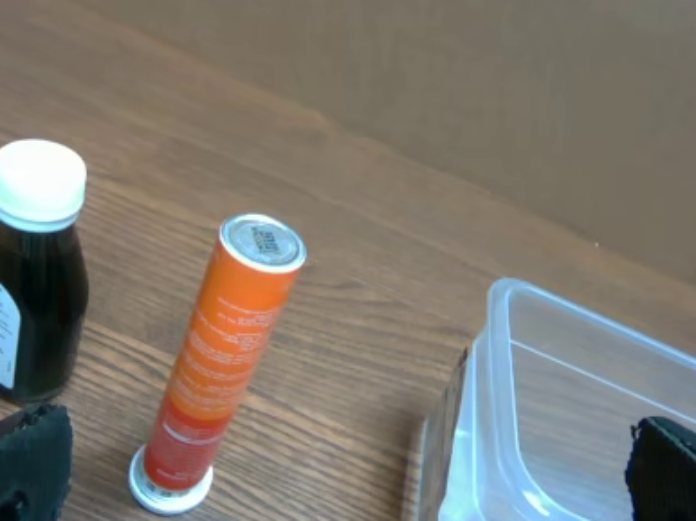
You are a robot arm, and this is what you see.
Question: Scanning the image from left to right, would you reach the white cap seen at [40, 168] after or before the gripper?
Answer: before

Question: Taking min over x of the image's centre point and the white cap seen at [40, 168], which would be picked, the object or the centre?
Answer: the object

